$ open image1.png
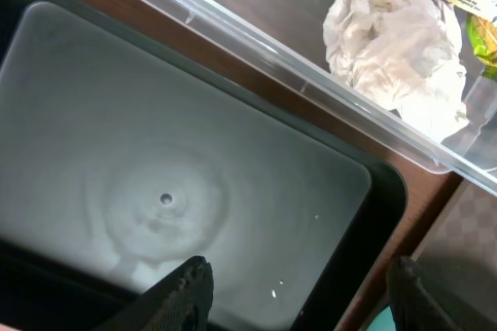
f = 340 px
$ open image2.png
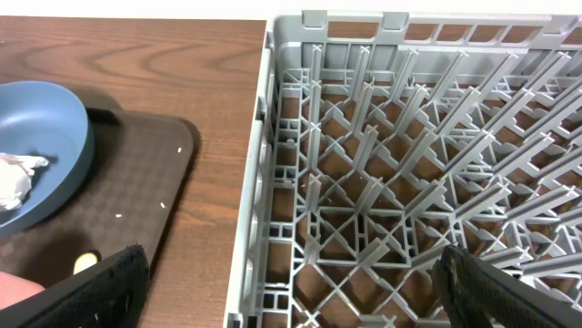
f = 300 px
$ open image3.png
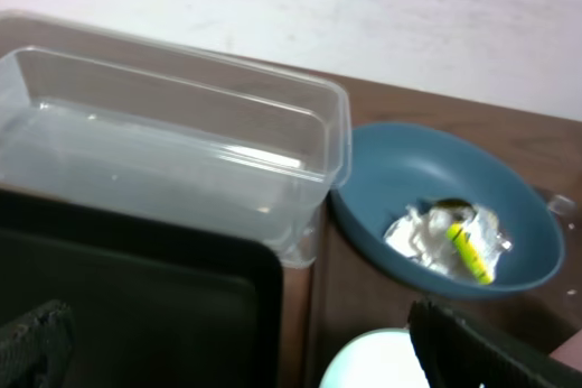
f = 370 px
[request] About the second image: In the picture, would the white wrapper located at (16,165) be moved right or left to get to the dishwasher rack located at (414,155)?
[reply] Right
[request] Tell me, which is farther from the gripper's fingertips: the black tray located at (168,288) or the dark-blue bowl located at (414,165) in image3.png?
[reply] The dark-blue bowl
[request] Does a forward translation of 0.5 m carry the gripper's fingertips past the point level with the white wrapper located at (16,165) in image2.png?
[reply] Yes
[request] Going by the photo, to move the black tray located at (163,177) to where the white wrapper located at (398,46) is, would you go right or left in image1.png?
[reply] Right
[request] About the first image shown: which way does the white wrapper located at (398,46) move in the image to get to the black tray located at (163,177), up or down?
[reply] Down
